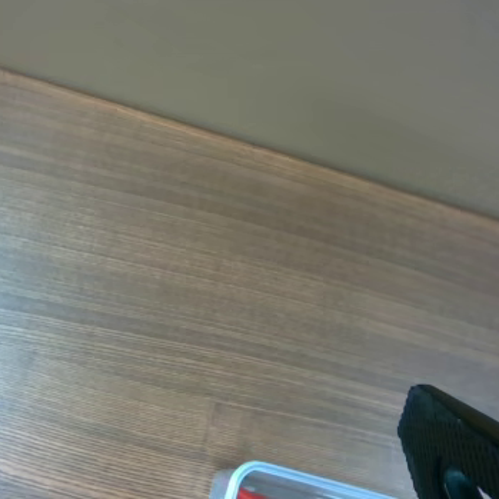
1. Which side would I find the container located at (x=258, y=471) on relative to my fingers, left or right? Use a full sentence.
Compared with the jaws, the container is off to the right.
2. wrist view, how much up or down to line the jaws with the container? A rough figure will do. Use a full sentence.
In the gripper frame, the vertical correction needed to align with the container is 196 millimeters down.
